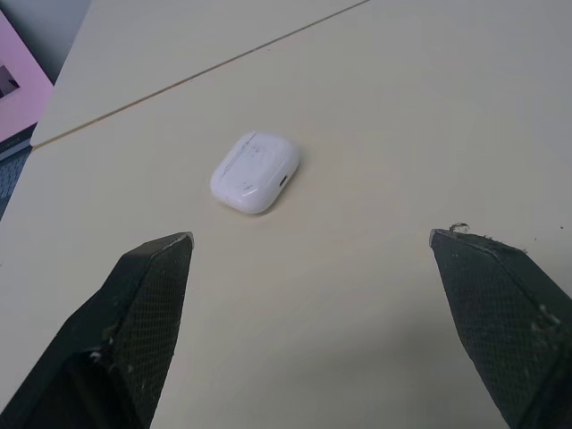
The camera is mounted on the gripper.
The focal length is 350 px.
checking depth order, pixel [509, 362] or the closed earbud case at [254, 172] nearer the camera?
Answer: pixel [509, 362]
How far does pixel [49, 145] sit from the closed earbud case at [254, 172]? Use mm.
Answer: Close to 266 millimeters.
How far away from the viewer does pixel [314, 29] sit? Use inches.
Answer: The camera is 11.4 inches from pixel [314, 29].
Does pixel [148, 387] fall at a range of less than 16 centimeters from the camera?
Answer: Yes
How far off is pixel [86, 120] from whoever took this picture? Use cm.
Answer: Maybe 33.9 centimeters.
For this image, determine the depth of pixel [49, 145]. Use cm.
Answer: I'd estimate 34.0 centimeters.
